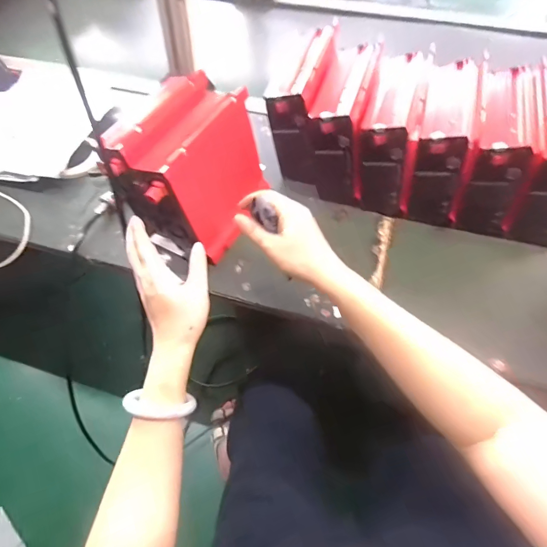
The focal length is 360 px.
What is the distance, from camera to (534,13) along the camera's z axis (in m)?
1.179

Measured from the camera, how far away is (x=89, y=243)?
52.4 cm

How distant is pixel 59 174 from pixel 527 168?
2.163ft

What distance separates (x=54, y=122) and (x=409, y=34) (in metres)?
0.776

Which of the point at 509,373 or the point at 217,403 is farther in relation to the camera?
the point at 217,403

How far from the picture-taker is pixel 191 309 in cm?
36.4

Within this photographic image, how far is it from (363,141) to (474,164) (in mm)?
135

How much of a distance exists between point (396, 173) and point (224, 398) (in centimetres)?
91.0

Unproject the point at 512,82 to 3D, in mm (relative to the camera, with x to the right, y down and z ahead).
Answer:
(310, -247, 503)

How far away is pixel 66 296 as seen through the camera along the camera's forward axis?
139.2cm

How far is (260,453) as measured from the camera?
0.549 m

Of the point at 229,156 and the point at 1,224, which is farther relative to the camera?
the point at 1,224

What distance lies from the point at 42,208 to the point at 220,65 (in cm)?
65.8

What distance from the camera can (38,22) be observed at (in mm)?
864

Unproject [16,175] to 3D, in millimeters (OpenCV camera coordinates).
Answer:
(-411, -155, 553)

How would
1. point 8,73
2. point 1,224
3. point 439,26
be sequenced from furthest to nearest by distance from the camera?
point 439,26 > point 8,73 > point 1,224

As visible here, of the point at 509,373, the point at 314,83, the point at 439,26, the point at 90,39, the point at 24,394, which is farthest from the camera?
the point at 24,394

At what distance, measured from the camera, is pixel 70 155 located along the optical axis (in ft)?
1.956

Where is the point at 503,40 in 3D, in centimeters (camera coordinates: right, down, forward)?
(48.2, -48.9, 81.7)

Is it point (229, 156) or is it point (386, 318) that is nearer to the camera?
point (386, 318)

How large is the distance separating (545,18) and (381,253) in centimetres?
115.8

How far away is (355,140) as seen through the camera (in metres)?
0.482

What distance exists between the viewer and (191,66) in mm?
647
